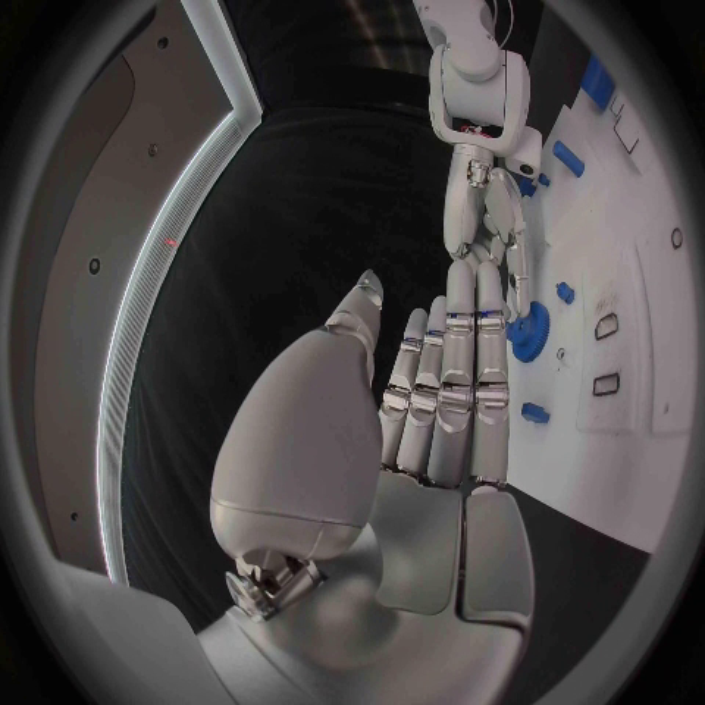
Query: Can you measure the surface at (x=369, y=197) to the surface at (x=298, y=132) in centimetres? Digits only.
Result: 57
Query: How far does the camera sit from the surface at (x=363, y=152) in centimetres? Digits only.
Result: 64
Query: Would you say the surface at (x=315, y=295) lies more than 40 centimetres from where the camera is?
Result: yep
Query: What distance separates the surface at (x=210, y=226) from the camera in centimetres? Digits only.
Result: 71
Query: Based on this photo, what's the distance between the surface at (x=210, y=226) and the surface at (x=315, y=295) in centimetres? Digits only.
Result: 66
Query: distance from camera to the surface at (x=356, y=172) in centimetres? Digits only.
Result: 62
